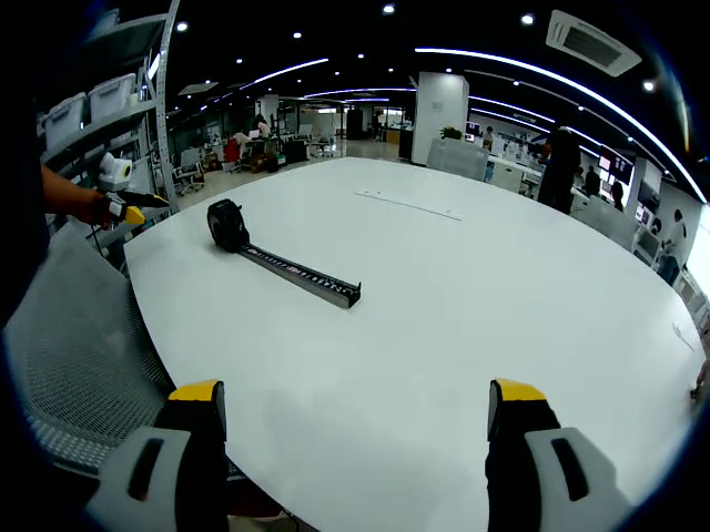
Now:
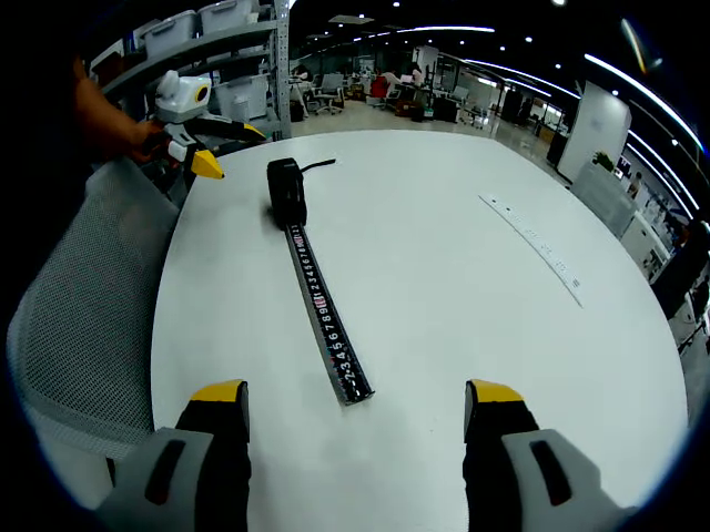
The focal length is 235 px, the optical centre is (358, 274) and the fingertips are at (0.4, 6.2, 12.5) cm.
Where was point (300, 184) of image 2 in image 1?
[239, 216]
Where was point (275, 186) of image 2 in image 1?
[216, 223]
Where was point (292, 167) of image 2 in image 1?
[228, 206]
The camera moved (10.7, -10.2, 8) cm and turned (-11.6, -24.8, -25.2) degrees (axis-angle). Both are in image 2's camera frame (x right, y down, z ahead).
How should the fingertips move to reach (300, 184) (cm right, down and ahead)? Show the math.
In image 1: (239, 216)
Lens distortion: too large to triangulate
Depth by eye ≈ 28.4 cm
Right of the camera ≈ -7.7 cm
Down from the camera ≈ -11.8 cm
From the fingertips = (right, down, depth) - fingertips = (-7.7, -11.8, 28.4) - (0.4, 6.2, 12.5) = (-8.1, -18.0, 15.9) cm
If I closed now, would that point be between the fingertips? no
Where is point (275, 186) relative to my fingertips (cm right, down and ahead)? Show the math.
In image 1: (216, 223)
Lens distortion: too large to triangulate
Depth by eye ≈ 27.5 cm
Right of the camera ≈ -10.8 cm
Down from the camera ≈ -11.3 cm
From the fingertips = (right, down, depth) - fingertips = (-10.8, -11.3, 27.5) - (0.4, 6.2, 12.5) = (-11.2, -17.5, 15.0) cm
If I closed now, would that point be between the fingertips? no
